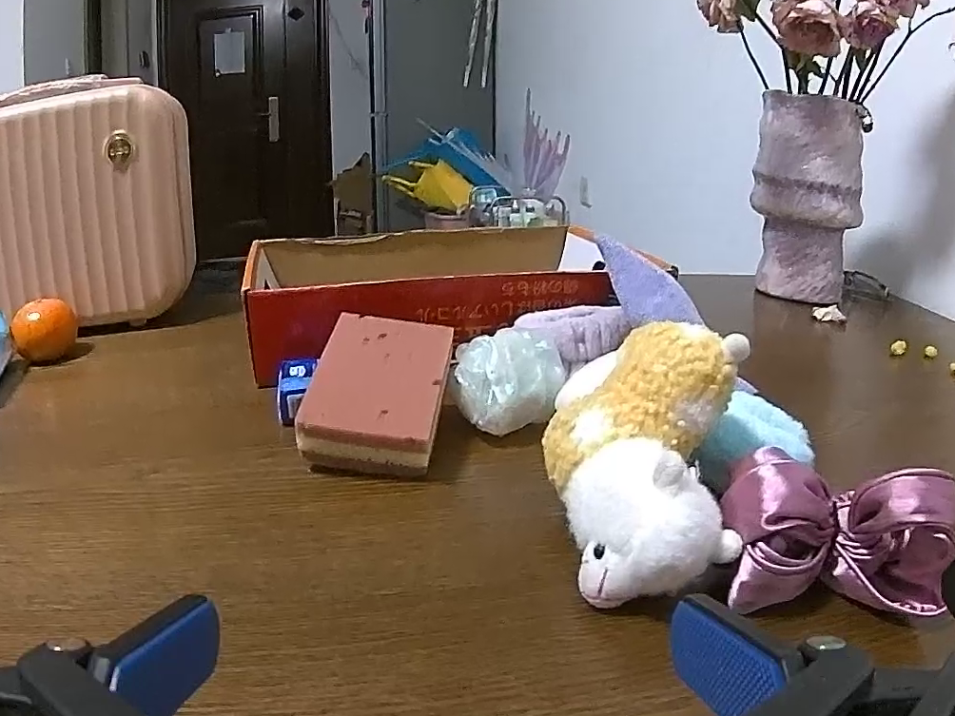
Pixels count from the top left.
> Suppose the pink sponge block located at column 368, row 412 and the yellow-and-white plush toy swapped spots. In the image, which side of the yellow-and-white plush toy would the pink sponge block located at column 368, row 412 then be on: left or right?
right
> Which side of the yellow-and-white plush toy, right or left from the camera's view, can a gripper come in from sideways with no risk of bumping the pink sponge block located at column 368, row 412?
right
